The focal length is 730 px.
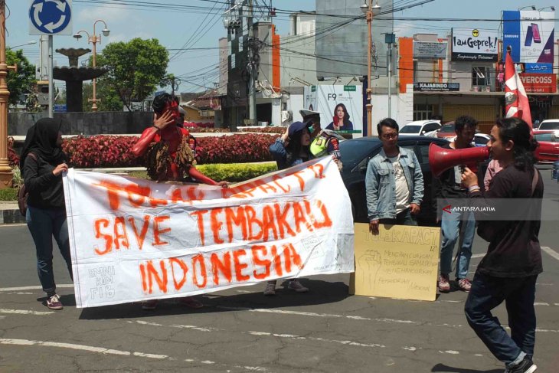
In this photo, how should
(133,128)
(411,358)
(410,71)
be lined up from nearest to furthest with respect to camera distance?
(411,358)
(133,128)
(410,71)

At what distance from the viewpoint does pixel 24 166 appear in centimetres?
609

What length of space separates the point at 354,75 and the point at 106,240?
52.0 meters

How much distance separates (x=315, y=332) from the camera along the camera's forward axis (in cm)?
565

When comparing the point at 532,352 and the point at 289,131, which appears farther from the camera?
the point at 289,131

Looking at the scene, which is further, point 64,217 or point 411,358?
point 64,217

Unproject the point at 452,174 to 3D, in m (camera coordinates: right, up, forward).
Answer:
(1.66, 0.12, 6.95)

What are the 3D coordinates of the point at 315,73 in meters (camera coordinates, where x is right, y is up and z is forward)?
(2.93, 9.26, 59.72)

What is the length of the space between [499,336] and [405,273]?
2396 mm

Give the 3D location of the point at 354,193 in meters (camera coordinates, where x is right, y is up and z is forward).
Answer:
(1.00, -0.09, 9.77)

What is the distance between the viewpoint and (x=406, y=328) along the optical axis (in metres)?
5.76

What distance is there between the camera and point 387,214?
6.64 metres

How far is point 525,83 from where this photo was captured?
2221 inches

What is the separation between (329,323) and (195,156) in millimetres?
1858

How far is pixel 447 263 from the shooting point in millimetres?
7035

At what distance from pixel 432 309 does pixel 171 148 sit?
8.76 ft

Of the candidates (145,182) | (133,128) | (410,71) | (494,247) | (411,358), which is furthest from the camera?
(410,71)

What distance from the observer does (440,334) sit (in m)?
5.63

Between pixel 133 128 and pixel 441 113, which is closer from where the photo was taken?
pixel 133 128

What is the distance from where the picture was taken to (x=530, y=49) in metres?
57.5

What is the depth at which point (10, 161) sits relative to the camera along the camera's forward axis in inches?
642

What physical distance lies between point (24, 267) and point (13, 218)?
14.9 feet

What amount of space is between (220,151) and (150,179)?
41.3ft
